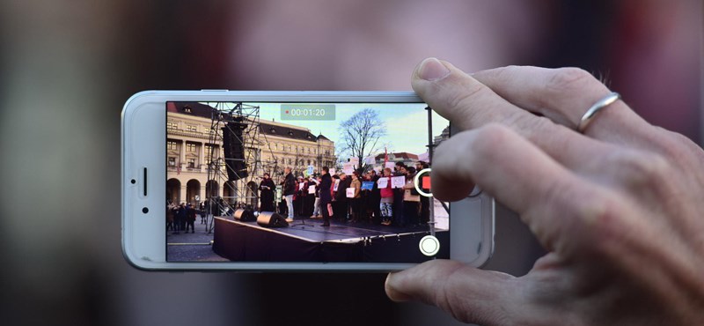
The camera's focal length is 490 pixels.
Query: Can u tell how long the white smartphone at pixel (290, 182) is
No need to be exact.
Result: 0.14 m
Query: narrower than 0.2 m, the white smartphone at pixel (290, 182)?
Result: Yes
